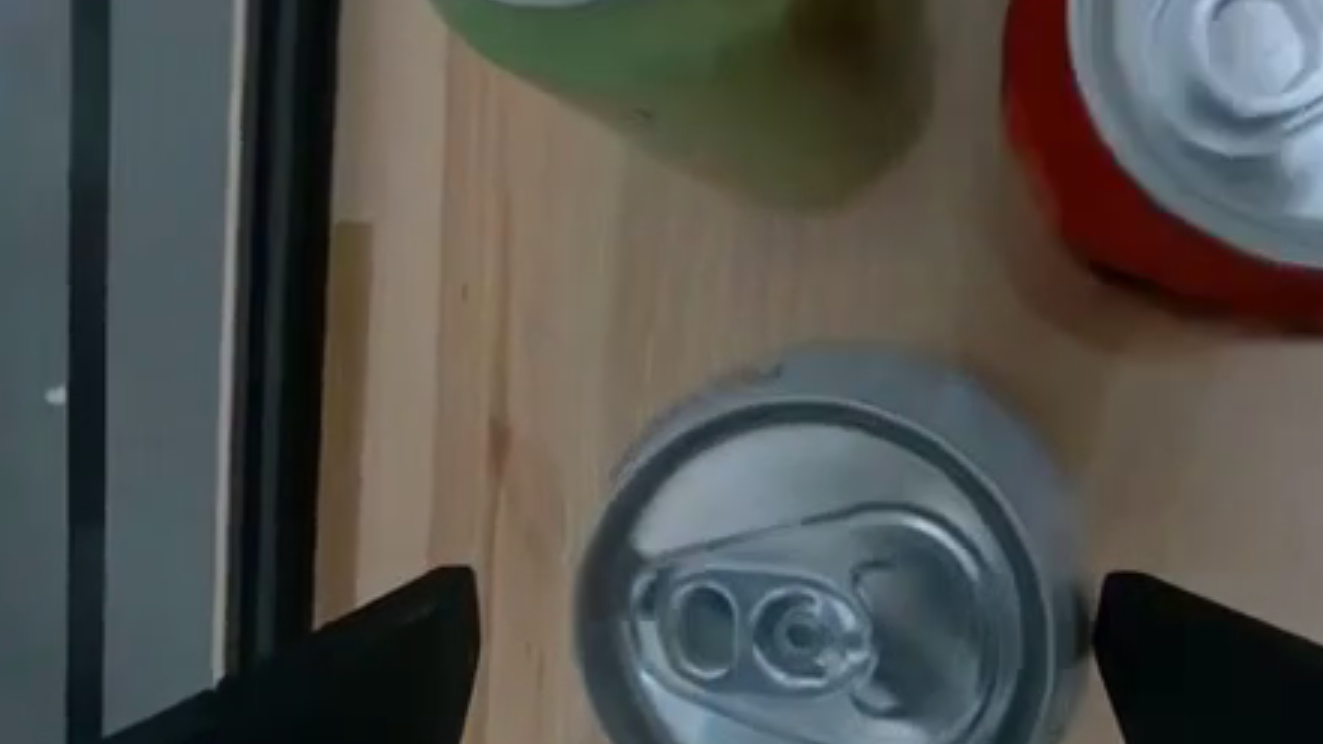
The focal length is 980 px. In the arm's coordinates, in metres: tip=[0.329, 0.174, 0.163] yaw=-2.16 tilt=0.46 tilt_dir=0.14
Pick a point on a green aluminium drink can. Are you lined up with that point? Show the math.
Green aluminium drink can: at (715, 19)
Spot straight below the gripper: (942, 516)
Error right in the image ~ -0.011 m
Error up in the image ~ 0.070 m
Image right, in the arm's axes = (cos(yaw), sin(yaw)) = (cos(-2.16), sin(-2.16)) = (-0.556, -0.831)
Image up, in the arm's axes = (-sin(yaw), cos(yaw)) = (0.831, -0.556)
Move = error right * image right + error up * image up = -0.011 * (-0.556, -0.831) + 0.070 * (0.831, -0.556) = (0.064, -0.030) m
New position = tip + move = (0.329, 0.174) + (0.064, -0.030) = (0.393, 0.144) m
Distance to move = sqrt(0.064**2 + (-0.030)**2) = 0.071 m
Lined up (within 0.02 m)? 0.071 >= 0.02, so no
